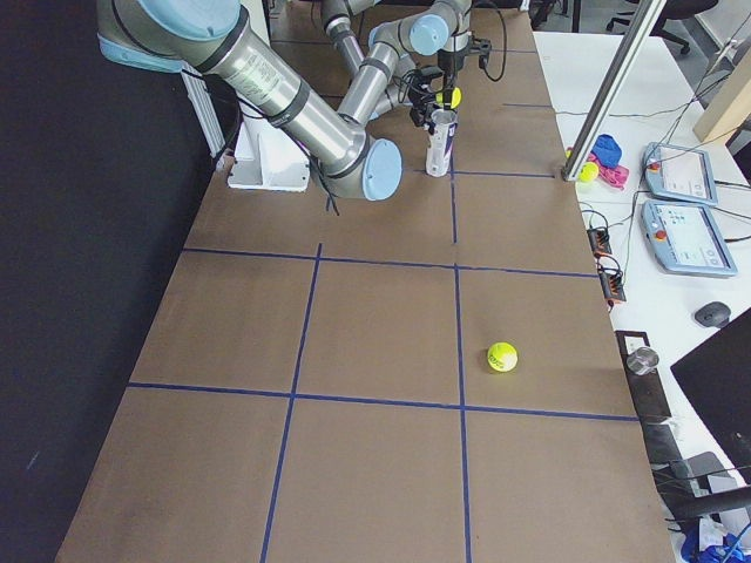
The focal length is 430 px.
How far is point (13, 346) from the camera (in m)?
0.79
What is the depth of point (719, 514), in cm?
94.4
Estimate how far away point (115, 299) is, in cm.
110.7
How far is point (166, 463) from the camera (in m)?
0.94
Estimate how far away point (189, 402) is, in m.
1.01
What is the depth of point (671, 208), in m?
1.47
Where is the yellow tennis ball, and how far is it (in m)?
(502, 355), 1.014 m
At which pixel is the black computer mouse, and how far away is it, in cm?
(714, 313), 124.5 cm
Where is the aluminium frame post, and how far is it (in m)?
(635, 43), 1.059 m
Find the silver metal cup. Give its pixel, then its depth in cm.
(642, 360), 108.8 cm
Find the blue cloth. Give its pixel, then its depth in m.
(606, 148), 1.681 m
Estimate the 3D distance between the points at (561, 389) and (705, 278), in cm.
70.4
